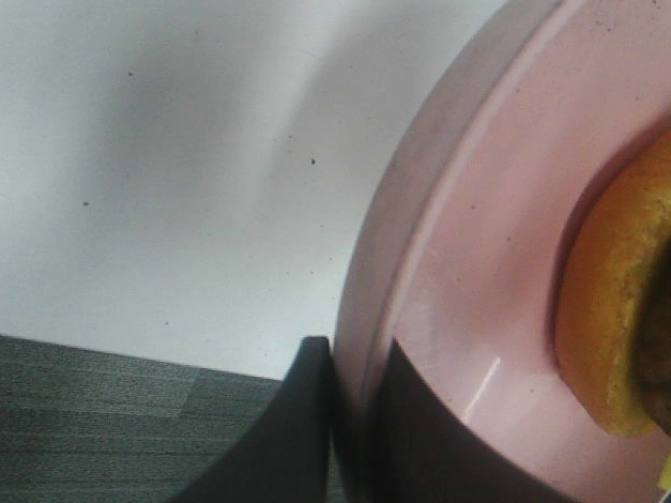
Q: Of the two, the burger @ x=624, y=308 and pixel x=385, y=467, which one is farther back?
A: the burger @ x=624, y=308
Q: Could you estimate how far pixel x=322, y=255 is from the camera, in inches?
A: ~8.8 in
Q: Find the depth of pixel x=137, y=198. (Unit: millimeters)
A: ~173 mm
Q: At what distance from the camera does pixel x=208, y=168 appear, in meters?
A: ~0.182 m
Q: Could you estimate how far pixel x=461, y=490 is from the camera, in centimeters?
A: ~6.6 cm
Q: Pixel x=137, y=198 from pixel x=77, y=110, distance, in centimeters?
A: ~3.1 cm
